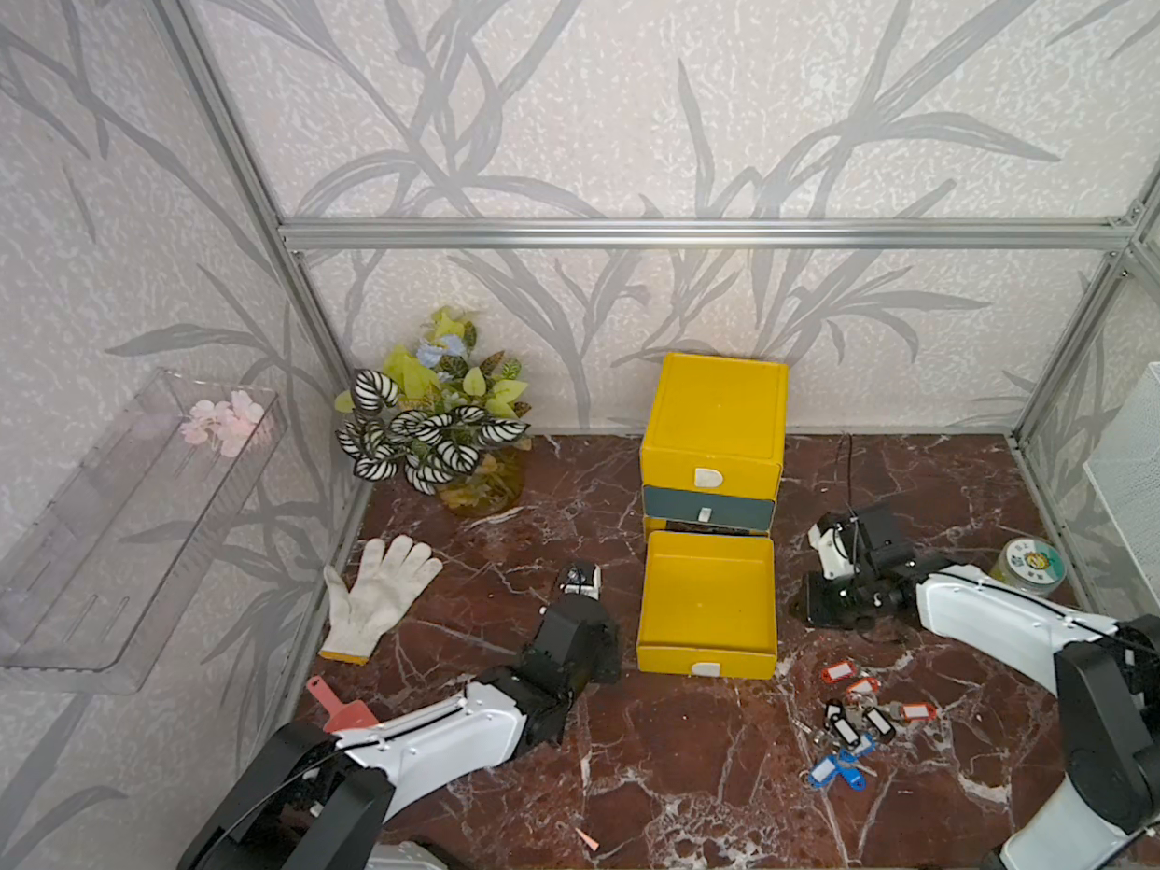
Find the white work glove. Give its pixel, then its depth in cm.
(392, 575), 103.6 cm
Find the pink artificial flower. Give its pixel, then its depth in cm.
(230, 423), 78.3 cm
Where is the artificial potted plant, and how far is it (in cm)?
(445, 416), 87.9 cm
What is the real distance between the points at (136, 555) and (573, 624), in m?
0.485
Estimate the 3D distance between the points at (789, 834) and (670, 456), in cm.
48.2
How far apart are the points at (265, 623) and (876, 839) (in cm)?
85.7
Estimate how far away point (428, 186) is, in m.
0.929
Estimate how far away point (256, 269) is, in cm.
94.1
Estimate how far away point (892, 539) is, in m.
0.755
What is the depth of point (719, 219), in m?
0.969
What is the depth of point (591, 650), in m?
0.712
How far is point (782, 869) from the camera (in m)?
0.794
